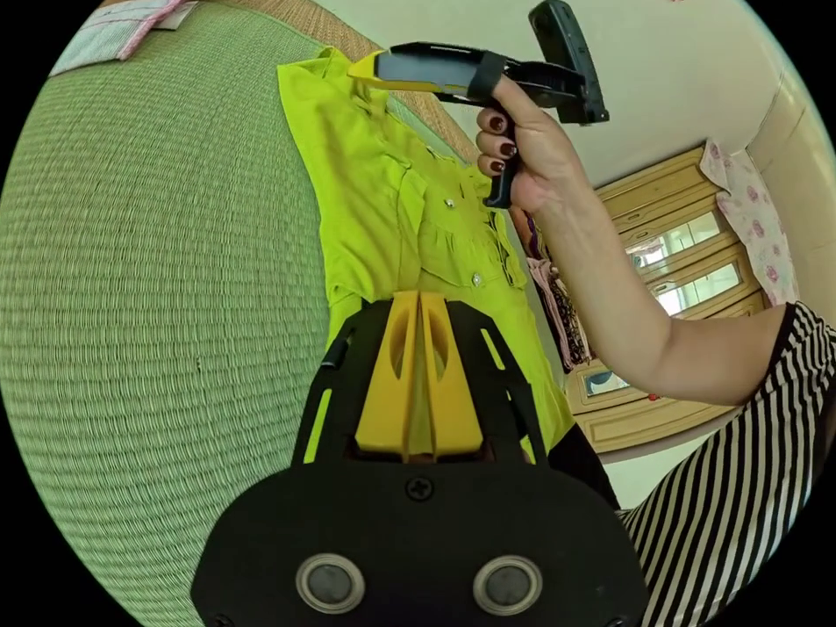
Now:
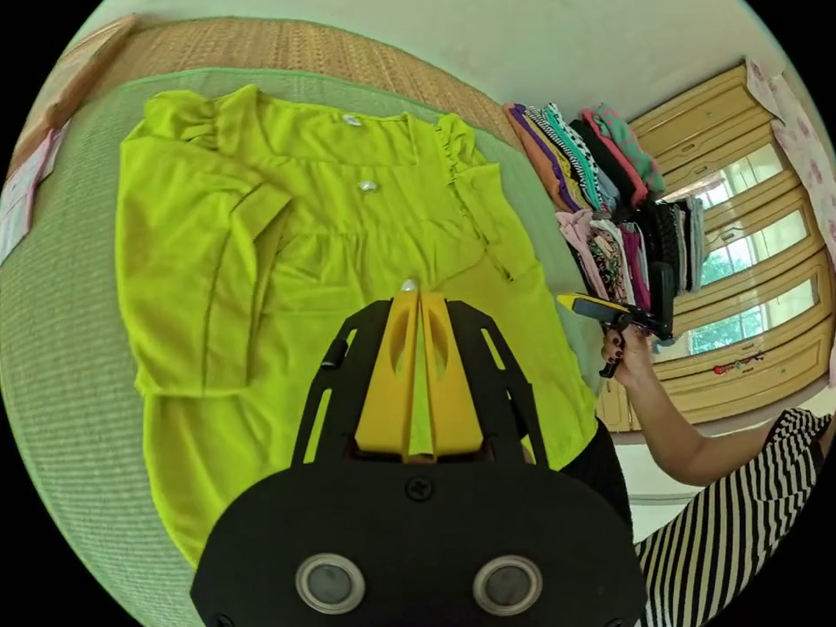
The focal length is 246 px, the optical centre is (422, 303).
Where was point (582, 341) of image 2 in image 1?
[549, 354]
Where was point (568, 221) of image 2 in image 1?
[535, 265]
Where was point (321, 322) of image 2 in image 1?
[445, 280]
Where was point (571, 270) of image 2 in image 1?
[537, 302]
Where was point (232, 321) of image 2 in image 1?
[409, 255]
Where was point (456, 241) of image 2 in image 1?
[489, 257]
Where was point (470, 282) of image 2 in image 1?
[498, 286]
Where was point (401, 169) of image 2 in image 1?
[459, 200]
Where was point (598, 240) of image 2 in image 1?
[558, 282]
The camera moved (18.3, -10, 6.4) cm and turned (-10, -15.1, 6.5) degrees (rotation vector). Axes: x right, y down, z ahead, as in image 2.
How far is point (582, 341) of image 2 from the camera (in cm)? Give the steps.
Same point in image 1: (549, 354)
Lens distortion: too large to triangulate
Depth by eye ≈ 51.0 cm
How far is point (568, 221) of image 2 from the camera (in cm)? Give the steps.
Same point in image 1: (535, 265)
Lens distortion: too large to triangulate
Depth by eye ≈ 64.5 cm
